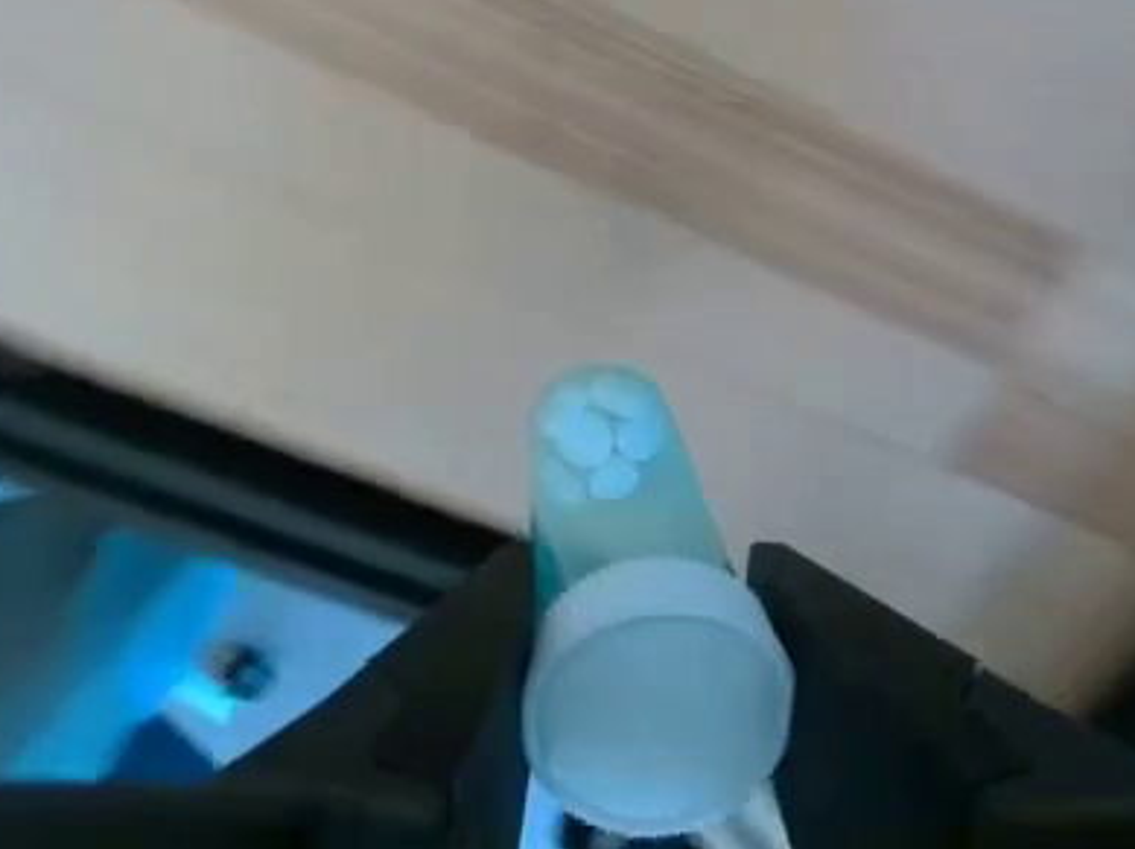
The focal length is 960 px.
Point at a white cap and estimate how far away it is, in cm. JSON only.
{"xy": [657, 692], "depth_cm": 8.6}
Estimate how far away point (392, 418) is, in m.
0.178
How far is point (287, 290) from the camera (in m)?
0.166
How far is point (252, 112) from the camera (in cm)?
15.1
